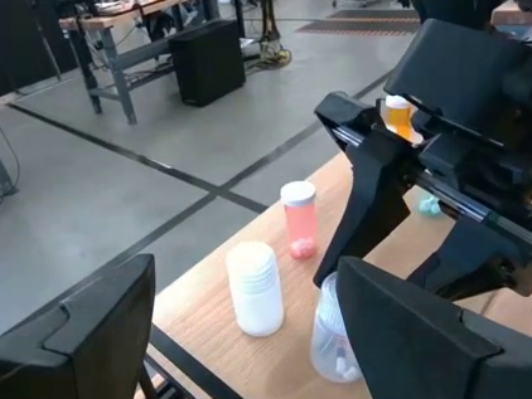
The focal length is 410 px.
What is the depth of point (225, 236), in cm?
198.4
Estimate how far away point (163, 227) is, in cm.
214.0
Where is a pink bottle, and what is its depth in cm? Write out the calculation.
Pixel: (299, 189)
Opposite edges: (296, 181), (302, 258)
Span in pixels = sqrt((302 - 296)**2 + (258 - 181)**2) = 77 px
Real span ~ 6.4 cm
Depth = focal length * real span / span in pixels = 410 * 6.4 / 77 = 34.1 cm
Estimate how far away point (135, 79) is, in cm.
360.4
